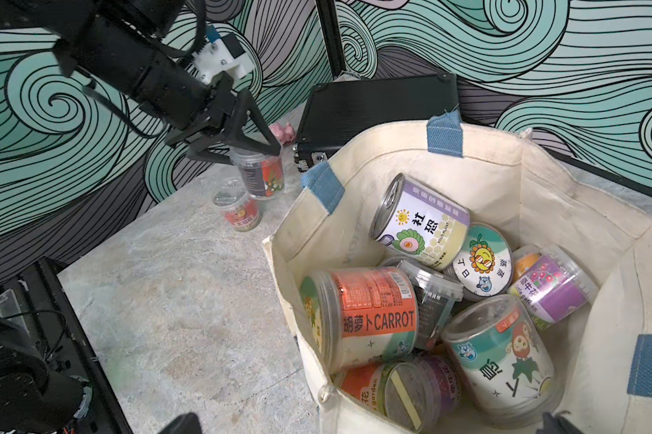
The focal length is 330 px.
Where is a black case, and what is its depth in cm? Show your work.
Position in the image: (347, 107)
Endpoints: (296, 133), (445, 72)
Span in the image = √((445 − 296)² + (133 − 72)²) = 161 px
Physical span ≈ 30.8 cm
Depth = focal length × physical span ÷ span in the image = 330 × 30.8 ÷ 161 = 63.1 cm
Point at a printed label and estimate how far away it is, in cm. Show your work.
Position in the image: (426, 229)
Endpoints: (394, 211), (461, 243)
Span in the image = √((461 − 394)² + (243 − 211)²) = 74 px
Physical span ≈ 7.6 cm
Depth = focal length × physical span ÷ span in the image = 330 × 7.6 ÷ 74 = 33.9 cm
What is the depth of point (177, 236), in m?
0.580
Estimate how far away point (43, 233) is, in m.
0.588
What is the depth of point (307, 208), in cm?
28.4
